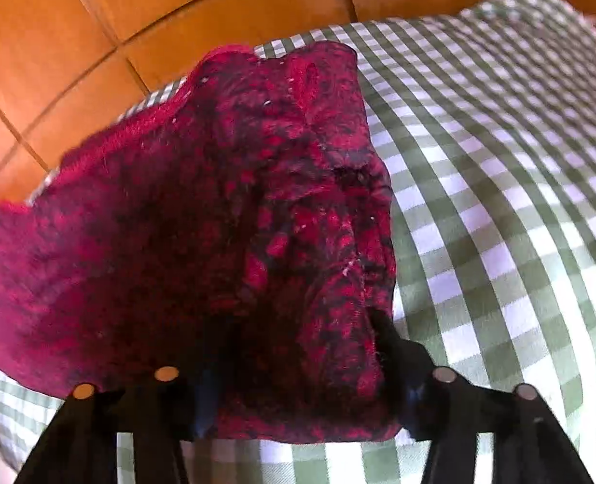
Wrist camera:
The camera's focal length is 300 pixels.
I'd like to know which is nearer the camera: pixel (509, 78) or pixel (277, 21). pixel (509, 78)
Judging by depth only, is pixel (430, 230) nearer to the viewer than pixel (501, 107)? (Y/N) Y
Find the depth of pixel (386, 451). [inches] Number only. 4.0
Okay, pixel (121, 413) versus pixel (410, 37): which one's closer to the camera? pixel (121, 413)
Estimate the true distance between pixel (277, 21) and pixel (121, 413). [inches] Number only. 21.2
